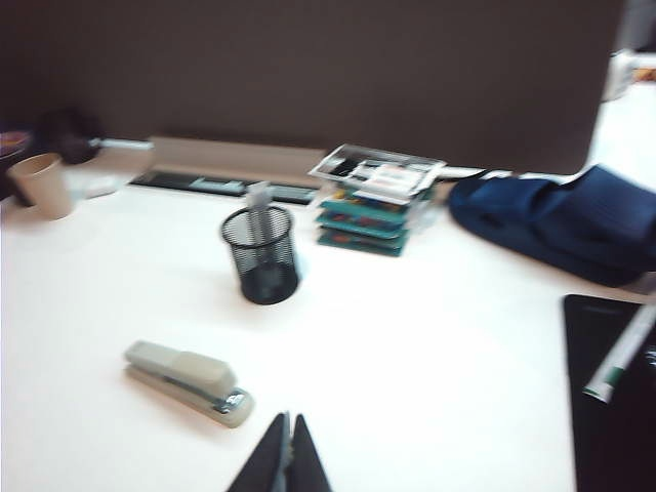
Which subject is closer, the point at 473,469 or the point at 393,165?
the point at 473,469

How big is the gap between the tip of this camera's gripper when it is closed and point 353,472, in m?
0.365

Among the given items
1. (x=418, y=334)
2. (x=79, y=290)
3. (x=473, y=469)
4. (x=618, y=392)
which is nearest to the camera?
(x=473, y=469)

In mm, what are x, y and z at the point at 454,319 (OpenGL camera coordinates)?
(143, -89, -552)

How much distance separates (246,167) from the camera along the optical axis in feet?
2.900

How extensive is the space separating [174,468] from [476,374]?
310 millimetres

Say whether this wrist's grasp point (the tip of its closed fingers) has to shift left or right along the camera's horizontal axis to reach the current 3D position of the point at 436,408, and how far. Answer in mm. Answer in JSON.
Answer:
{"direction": "right", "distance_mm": 110}

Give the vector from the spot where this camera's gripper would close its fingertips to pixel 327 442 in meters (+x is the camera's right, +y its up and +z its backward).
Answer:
(0.003, -0.150, -0.347)

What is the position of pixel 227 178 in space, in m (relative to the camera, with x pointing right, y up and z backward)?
(-0.201, 0.124, -0.879)

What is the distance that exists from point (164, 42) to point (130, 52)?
0.274 feet

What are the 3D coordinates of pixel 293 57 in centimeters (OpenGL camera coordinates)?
(-6.5, 30.3, -75.9)

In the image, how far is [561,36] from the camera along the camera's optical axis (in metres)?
0.622

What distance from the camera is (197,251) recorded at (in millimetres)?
701

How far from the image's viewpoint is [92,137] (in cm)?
100.4

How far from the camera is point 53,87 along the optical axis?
96.7cm

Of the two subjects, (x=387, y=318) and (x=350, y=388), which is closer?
(x=350, y=388)

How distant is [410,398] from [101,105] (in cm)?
85.5

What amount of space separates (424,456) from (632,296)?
32.7cm

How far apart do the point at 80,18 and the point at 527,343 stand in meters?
0.904

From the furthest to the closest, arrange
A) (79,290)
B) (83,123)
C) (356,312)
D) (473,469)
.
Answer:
(83,123)
(79,290)
(356,312)
(473,469)

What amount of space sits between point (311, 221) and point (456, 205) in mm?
225

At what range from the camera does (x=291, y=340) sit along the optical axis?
1.792ft

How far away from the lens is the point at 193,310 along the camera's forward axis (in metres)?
0.602

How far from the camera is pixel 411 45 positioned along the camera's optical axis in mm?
689

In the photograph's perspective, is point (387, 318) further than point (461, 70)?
No

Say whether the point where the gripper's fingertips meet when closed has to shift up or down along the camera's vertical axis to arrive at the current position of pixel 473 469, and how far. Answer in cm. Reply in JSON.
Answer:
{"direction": "down", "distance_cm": 16.1}

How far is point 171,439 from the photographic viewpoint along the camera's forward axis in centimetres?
46.0
